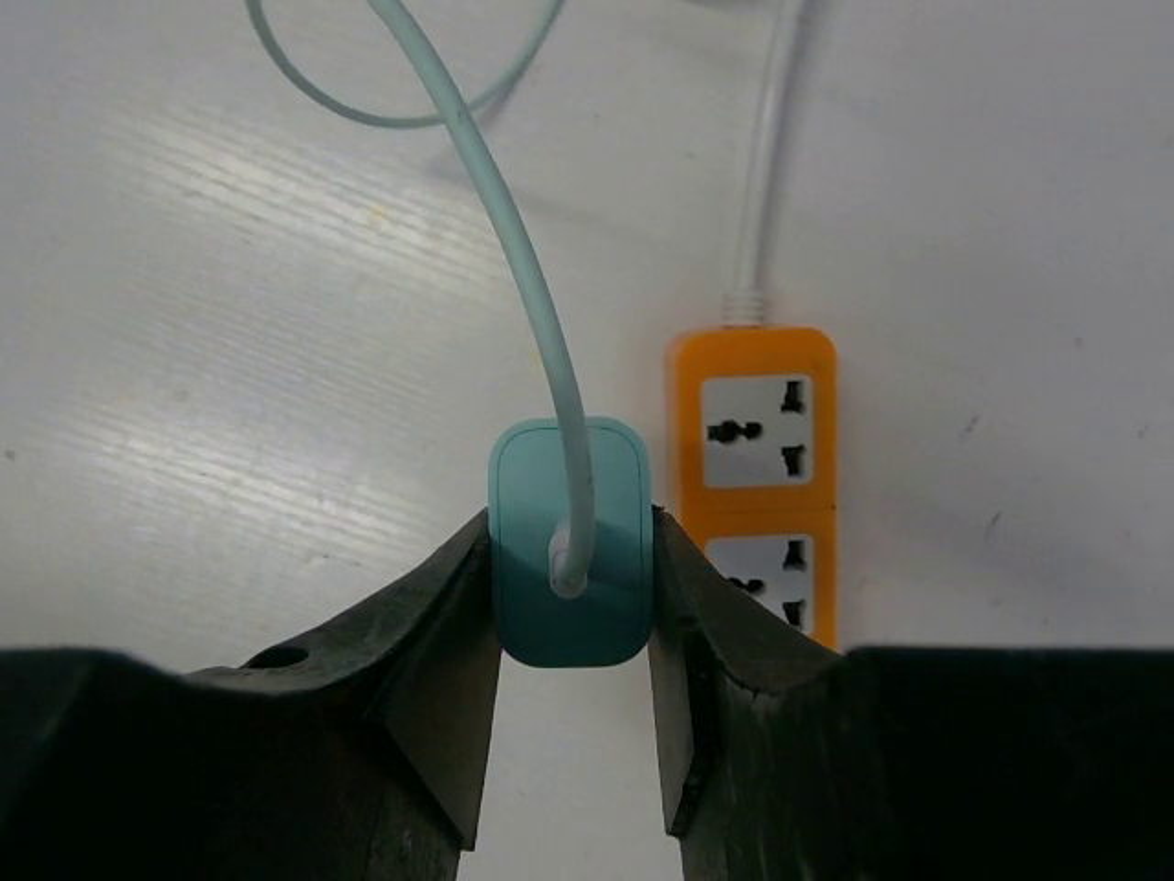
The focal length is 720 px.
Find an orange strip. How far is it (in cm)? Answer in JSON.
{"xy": [751, 489], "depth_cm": 21.9}
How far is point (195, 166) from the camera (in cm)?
23.3
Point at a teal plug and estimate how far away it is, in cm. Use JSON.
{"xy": [571, 549], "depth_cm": 12.0}
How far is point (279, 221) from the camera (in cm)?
23.6
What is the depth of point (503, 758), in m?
0.263
